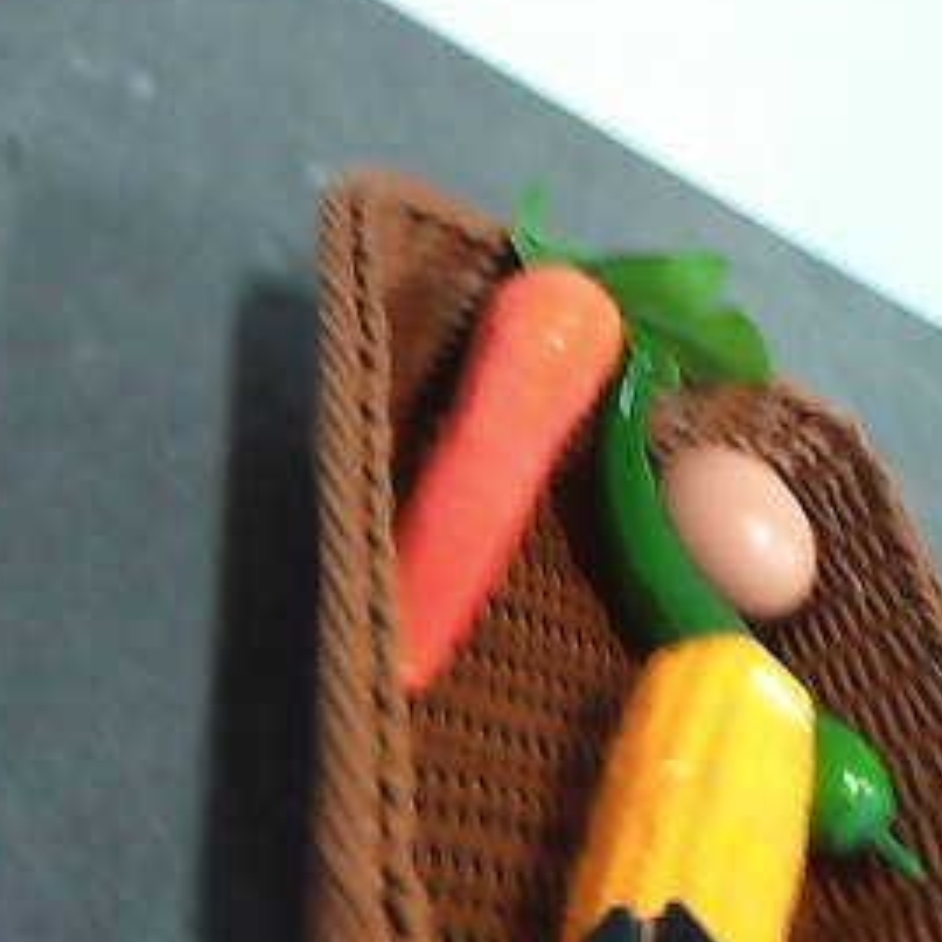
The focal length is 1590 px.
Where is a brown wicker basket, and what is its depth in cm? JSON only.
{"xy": [407, 884], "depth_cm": 24.9}
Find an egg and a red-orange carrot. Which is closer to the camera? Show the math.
Egg: pixel (740, 530), depth ≈ 45.9 cm
Red-orange carrot: pixel (502, 463), depth ≈ 38.4 cm
Depths: 38.4 < 45.9
Closer: red-orange carrot
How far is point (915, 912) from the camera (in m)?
0.389
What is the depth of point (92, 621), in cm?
34.2
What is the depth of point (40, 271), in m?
0.419
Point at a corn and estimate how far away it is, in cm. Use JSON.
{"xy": [695, 793], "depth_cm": 32.9}
